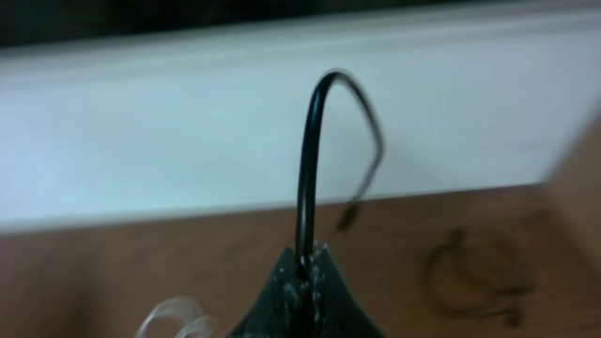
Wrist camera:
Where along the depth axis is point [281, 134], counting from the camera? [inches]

Around 21.1 inches.

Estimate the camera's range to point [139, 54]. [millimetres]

That's 438 millimetres.

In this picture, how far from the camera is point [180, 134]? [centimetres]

Somewhere near 52.8 centimetres.

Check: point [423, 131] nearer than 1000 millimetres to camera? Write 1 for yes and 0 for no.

1

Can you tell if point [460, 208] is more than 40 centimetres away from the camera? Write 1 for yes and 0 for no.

1

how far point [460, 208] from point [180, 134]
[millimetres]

Looks like 587 millimetres.

